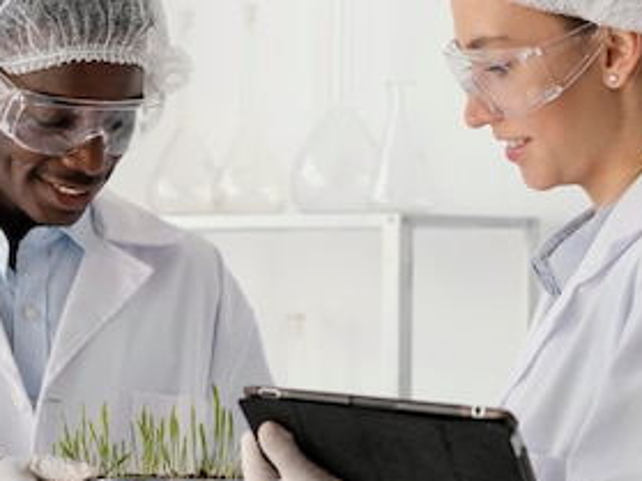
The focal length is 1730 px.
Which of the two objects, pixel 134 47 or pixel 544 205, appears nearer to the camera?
pixel 134 47

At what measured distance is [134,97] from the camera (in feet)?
5.60

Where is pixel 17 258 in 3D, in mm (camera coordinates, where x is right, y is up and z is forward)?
(-304, -18, 1726)

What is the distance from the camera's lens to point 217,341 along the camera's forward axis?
1807 millimetres

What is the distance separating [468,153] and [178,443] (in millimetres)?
976

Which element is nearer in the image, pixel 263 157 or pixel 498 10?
pixel 498 10

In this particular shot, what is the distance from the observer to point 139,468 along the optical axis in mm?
1625

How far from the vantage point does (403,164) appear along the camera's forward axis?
94.7 inches

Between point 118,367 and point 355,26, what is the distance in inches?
41.8

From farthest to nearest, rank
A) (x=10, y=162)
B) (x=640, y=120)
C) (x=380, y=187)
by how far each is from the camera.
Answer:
(x=380, y=187), (x=10, y=162), (x=640, y=120)

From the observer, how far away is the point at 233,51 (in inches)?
110

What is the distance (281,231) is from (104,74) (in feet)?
3.30

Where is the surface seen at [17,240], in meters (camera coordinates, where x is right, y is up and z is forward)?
(-0.31, 0.00, 1.74)

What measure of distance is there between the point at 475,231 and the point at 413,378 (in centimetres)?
24

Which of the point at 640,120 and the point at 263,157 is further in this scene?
the point at 263,157

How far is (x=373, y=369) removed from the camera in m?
2.60

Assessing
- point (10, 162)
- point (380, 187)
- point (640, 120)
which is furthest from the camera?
point (380, 187)

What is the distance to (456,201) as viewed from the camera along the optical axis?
253 centimetres

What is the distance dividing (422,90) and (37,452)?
1101mm

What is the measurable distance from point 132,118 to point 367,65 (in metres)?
0.96

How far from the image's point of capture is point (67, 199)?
5.43 feet

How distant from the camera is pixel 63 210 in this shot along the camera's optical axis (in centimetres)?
166

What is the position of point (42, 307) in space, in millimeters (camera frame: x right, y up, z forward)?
(-277, -66, 1712)
